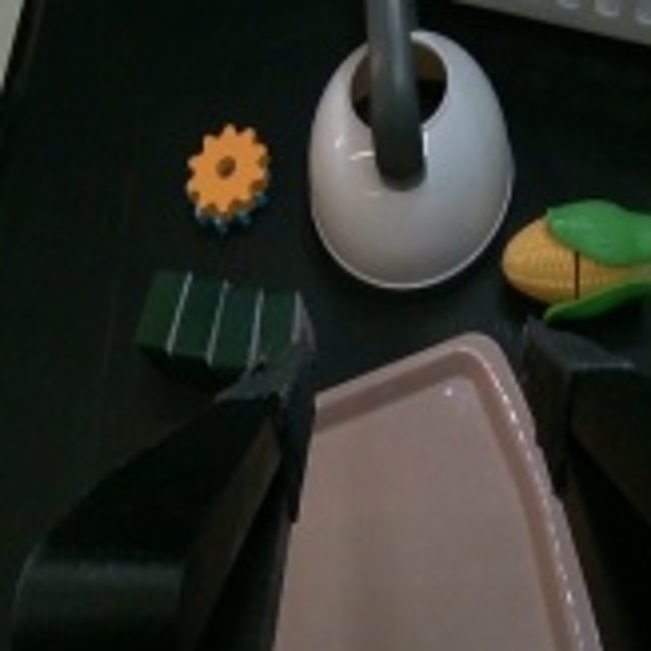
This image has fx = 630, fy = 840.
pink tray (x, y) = (433, 577)
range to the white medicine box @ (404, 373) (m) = no white medicine box visible
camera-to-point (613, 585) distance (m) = 0.107
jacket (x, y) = not visible
